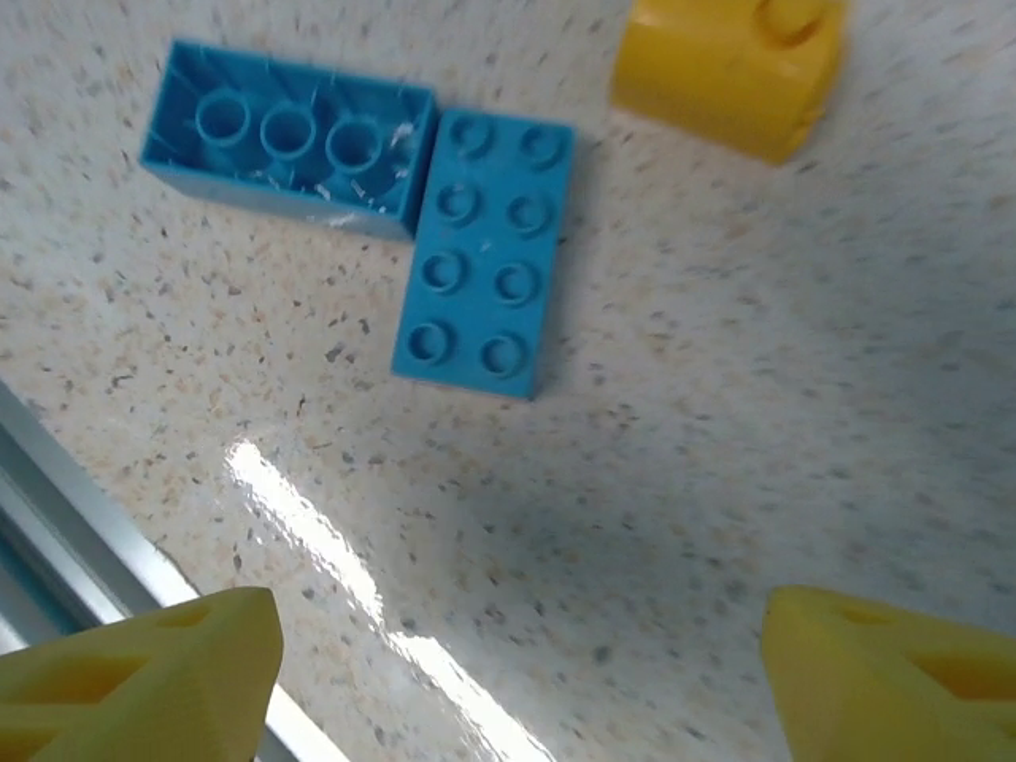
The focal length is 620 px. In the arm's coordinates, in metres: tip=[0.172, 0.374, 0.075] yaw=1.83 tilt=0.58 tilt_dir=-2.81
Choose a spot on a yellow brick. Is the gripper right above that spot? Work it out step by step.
Yellow brick: pixel (731, 65)
Where the gripper would land: (529, 557)
Gap right in the image ~ 0.045 m
Gap up in the image ~ 0.108 m
Image right, in the arm's axes = (cos(yaw), sin(yaw)) = (cos(1.83), sin(1.83)) = (-0.256, 0.967)
Image up, in the arm's axes = (-sin(yaw), cos(yaw)) = (-0.967, -0.256)
Move = gap right * image right + gap up * image up = 0.045 * (-0.256, 0.967) + 0.108 * (-0.967, -0.256) = (-0.116, 0.016) m
Goal = tip + move = (0.172, 0.374) + (-0.116, 0.016) = (0.056, 0.390) m
Length of the move = sqrt((-0.116)**2 + 0.016**2) = 0.117 m
Lined up (within 0.02 m)? 0.117 >= 0.02, so no
